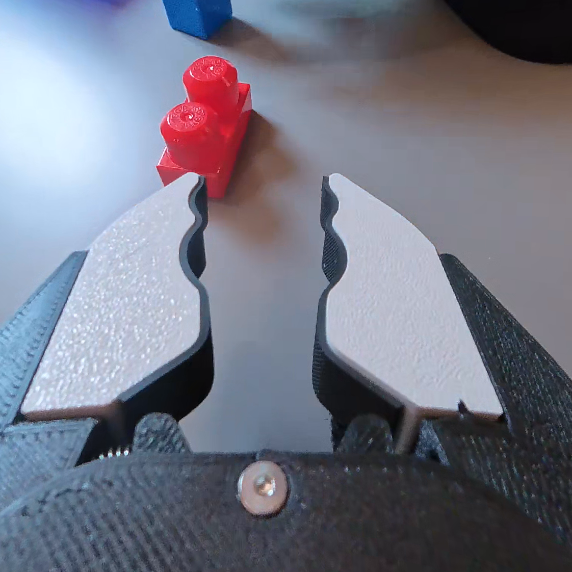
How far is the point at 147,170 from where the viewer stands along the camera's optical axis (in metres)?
0.206

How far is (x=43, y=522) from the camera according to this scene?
0.169ft

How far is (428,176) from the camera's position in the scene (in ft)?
0.674

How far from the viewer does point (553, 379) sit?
0.074 metres

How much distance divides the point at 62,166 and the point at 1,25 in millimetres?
146

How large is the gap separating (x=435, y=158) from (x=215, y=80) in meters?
0.119

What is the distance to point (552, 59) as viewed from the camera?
22.9 cm

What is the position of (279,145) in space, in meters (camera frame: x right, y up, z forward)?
(-0.004, 0.079, 0.212)

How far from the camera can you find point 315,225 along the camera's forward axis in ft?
0.640

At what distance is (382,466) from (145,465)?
30 millimetres

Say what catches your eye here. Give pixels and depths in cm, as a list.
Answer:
- red two-stud block (205, 125): 16.7 cm

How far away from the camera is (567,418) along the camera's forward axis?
69 mm

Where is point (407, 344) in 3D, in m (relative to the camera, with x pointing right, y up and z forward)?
(0.021, -0.009, 0.077)

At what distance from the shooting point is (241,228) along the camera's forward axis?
0.194 meters
